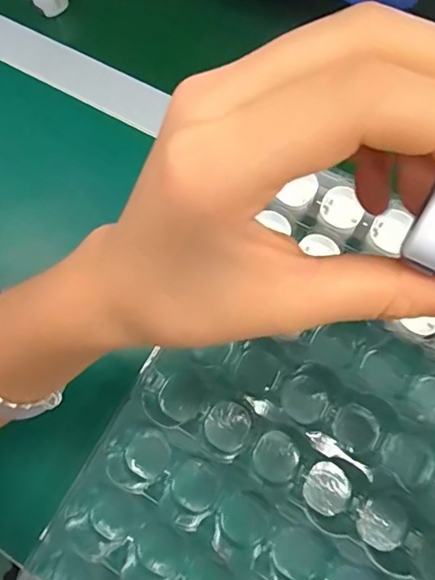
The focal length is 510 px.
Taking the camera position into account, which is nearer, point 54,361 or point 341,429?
point 54,361

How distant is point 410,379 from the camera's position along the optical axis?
341 millimetres

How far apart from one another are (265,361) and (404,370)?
0.296 feet

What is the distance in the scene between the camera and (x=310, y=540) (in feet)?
1.072

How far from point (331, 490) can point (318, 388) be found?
61 mm

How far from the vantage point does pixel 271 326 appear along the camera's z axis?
0.464 feet

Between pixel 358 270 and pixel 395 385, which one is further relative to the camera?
pixel 395 385

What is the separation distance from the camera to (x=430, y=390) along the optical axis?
33.7 cm

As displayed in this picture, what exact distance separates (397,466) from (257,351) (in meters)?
0.111

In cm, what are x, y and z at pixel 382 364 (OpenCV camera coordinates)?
(10.9, 4.8, 34.4)

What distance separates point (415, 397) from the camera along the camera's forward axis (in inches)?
13.35

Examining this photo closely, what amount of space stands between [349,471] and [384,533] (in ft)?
0.124

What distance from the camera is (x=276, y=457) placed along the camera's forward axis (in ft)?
1.112

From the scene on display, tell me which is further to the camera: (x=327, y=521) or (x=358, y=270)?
(x=327, y=521)

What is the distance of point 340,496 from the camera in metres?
0.334

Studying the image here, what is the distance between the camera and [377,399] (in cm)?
34.4

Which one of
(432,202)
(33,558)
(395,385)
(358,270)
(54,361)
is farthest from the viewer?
(395,385)

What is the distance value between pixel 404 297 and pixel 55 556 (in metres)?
0.291

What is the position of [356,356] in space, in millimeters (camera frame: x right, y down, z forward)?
(92, 43, 347)

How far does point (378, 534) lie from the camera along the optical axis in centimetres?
32.7

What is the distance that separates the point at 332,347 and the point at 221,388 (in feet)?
0.260

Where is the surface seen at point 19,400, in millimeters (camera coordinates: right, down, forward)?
(-93, 51, 244)

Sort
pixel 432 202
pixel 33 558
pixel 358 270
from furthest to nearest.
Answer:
1. pixel 33 558
2. pixel 358 270
3. pixel 432 202
